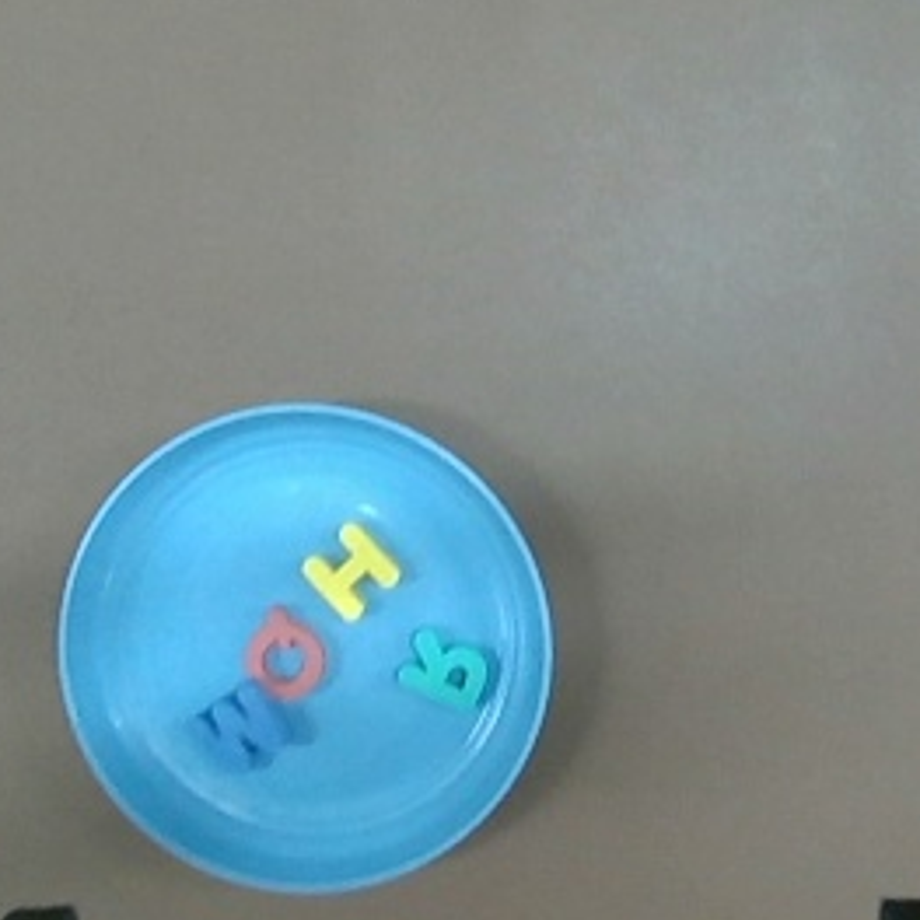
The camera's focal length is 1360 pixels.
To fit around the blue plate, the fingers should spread 0.196 meters.
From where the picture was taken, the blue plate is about 0.556 meters away.
